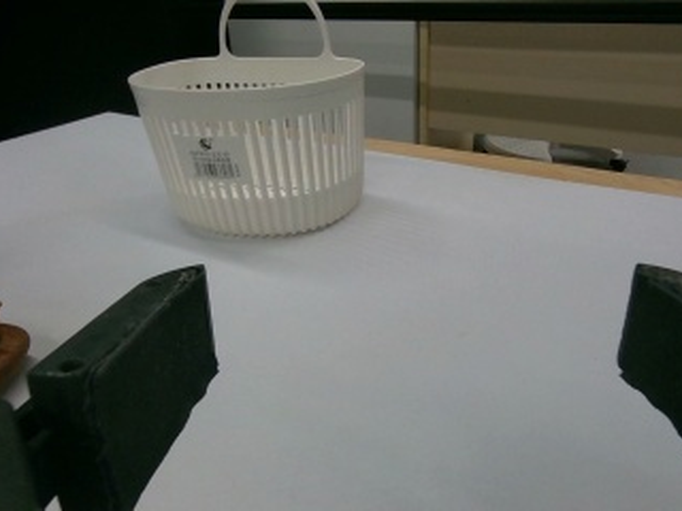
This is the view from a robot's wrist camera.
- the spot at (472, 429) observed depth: 17.8 centimetres.
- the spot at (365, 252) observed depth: 29.9 centimetres.
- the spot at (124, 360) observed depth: 6.8 centimetres.
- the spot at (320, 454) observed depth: 17.5 centimetres.
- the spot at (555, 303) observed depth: 24.0 centimetres.
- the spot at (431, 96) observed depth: 146.2 centimetres.
